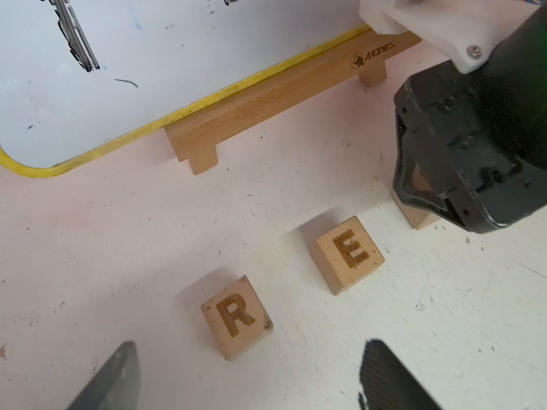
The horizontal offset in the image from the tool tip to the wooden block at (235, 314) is 0.007m left.
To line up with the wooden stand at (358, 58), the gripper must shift right.
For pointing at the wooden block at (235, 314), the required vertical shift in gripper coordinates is down.
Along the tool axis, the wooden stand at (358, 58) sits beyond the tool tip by 0.181m.
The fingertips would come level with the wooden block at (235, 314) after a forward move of 0.074m.
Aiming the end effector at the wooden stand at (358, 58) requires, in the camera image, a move up.
